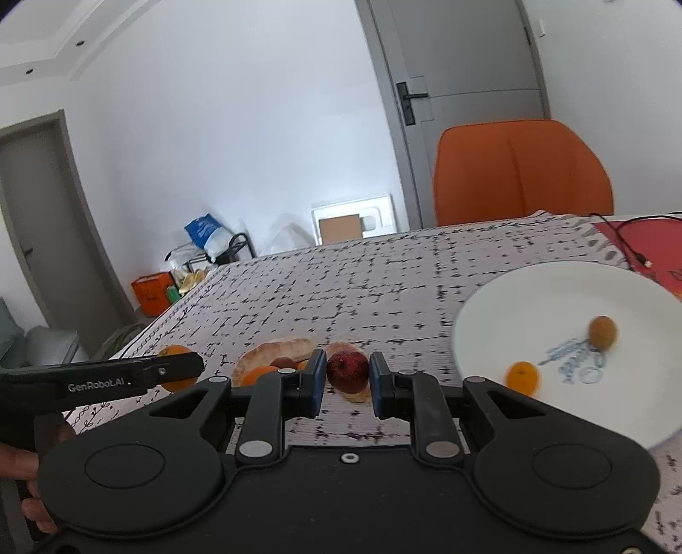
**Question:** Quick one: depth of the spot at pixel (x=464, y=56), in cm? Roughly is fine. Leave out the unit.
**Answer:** 124

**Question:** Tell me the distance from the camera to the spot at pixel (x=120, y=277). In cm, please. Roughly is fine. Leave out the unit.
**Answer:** 229

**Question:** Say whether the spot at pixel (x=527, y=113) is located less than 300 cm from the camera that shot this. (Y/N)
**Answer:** Y

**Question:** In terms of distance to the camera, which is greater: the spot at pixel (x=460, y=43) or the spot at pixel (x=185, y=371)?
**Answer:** spot at pixel (x=460, y=43)

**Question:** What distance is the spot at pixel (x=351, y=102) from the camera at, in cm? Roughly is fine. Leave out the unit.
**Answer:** 148

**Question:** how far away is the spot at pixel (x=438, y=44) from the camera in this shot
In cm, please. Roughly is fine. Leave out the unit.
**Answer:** 124

